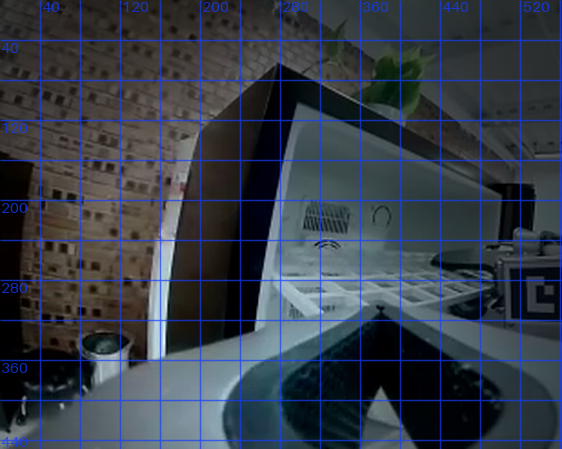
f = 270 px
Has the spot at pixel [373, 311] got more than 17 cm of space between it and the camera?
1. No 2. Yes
1
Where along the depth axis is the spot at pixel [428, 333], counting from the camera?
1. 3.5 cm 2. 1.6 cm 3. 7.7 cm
3
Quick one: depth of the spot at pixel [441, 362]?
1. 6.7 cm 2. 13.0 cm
1
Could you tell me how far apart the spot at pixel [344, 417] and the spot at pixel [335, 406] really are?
1.0 cm.
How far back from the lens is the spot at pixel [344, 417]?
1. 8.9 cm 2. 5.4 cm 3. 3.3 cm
1
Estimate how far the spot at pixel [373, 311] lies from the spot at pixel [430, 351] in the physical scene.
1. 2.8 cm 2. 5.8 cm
1
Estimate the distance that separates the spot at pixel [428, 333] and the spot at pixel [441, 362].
1.1 cm.
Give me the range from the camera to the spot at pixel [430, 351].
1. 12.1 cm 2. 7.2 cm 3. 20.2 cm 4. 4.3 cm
2
